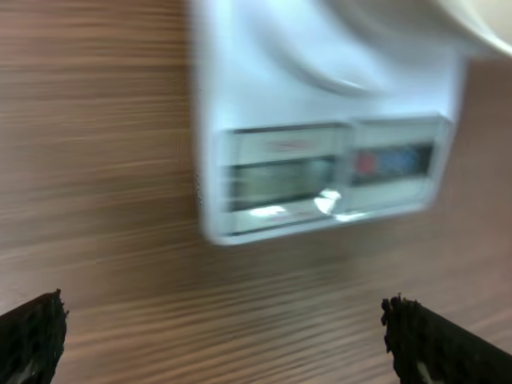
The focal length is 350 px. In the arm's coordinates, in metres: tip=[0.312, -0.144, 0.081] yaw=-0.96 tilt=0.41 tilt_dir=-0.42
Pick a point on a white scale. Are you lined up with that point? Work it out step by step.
White scale: pixel (329, 106)
Going straight down, the gripper lands at: (167, 215)
Gap right in the picture ≈ 0.078 m
Gap up in the picture ≈ 0.057 m
Picture right, in the arm's axes = (cos(yaw), sin(yaw)) = (cos(-0.96), sin(-0.96)) = (0.574, -0.819)
Picture up, in the arm's axes = (-sin(yaw), cos(yaw)) = (0.819, 0.574)
Move = gap right · picture right + gap up · picture up = 0.078 · (0.574, -0.819) + 0.057 · (0.819, 0.574) = (0.091, -0.031) m
Target = tip + move = (0.312, -0.144) + (0.091, -0.031) = (0.403, -0.175) m
Length of the move = √(0.091² + (-0.031)²) = 0.096 m
Lined up (within 0.02 m)? 0.096 ≥ 0.02, so no
